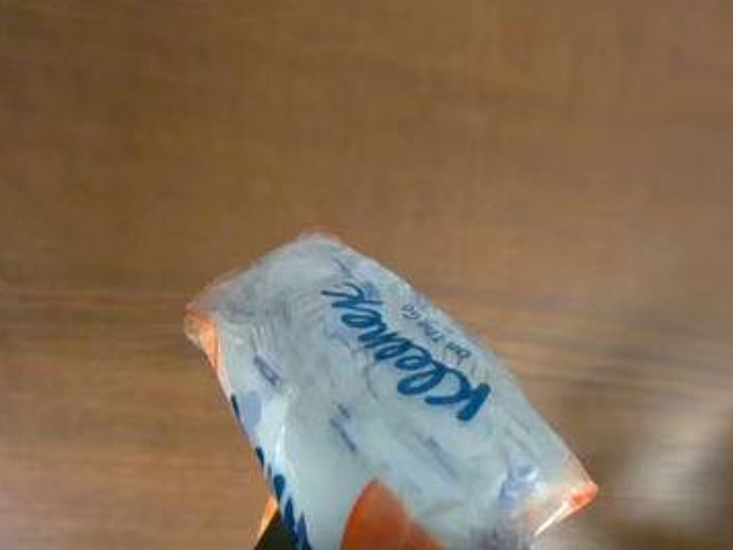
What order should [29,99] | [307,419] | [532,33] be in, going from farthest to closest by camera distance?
[532,33], [29,99], [307,419]

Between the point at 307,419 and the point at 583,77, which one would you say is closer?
the point at 307,419

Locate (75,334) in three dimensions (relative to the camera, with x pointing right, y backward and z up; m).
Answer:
(-0.154, -0.362, -0.032)

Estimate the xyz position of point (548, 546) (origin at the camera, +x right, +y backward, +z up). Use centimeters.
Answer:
(11.1, -40.3, -16.5)

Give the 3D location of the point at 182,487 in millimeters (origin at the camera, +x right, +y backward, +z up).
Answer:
(-101, -376, -117)

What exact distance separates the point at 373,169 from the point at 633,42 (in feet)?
0.56

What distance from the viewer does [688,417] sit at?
0.41 m

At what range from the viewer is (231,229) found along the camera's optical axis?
0.36m

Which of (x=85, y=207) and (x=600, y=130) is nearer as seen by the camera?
(x=85, y=207)

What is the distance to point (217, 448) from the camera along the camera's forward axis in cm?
37.6

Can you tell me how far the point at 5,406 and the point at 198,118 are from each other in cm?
18.3

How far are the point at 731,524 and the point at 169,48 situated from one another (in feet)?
1.45

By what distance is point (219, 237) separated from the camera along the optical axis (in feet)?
1.20

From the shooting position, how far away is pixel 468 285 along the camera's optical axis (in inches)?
15.03

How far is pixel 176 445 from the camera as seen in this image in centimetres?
37.3

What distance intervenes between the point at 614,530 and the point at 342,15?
34.5 centimetres

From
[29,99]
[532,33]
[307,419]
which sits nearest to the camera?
[307,419]

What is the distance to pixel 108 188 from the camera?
14.03 inches

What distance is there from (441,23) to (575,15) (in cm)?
7.9

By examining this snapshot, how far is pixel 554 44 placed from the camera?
1.224 ft

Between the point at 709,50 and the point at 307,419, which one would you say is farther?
the point at 709,50

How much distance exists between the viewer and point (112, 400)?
14.46 inches

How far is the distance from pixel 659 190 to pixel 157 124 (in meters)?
0.29
